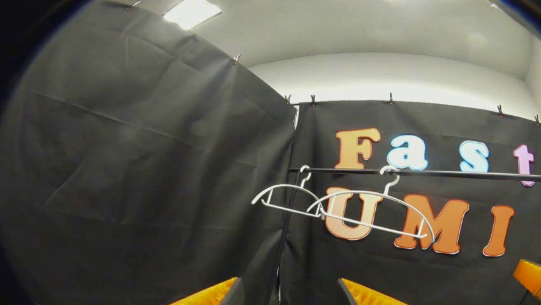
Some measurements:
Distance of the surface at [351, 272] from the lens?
Around 30.6 inches.

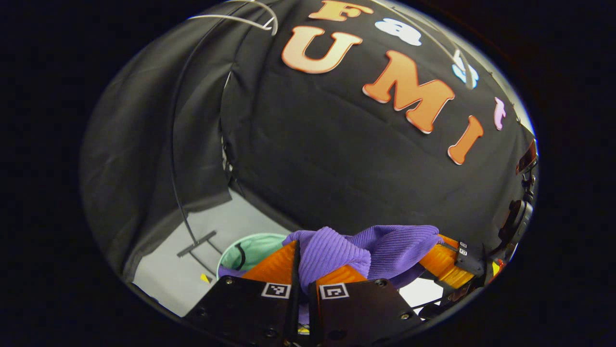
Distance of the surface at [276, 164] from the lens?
Around 29.7 inches.

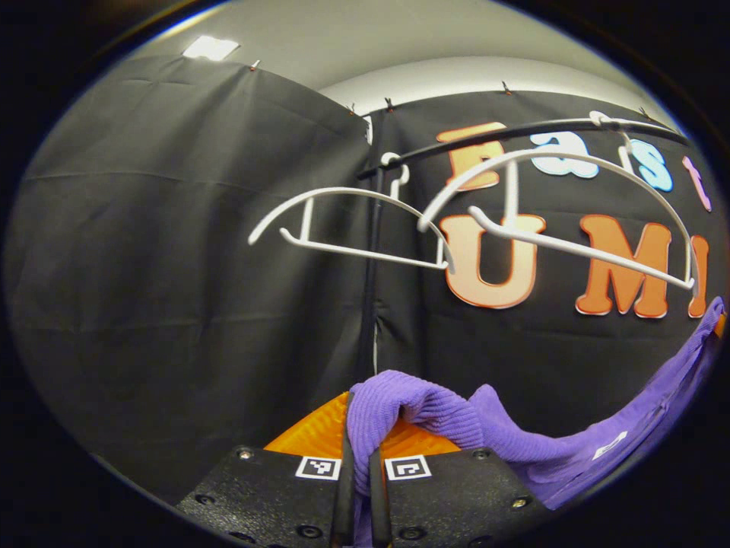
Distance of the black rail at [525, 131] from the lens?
Around 7.6 inches.

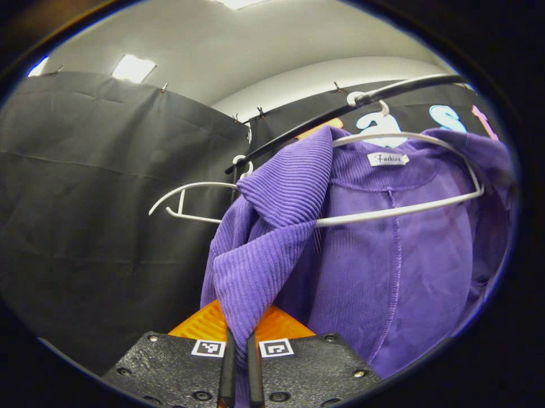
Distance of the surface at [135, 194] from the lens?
Around 21.0 inches.

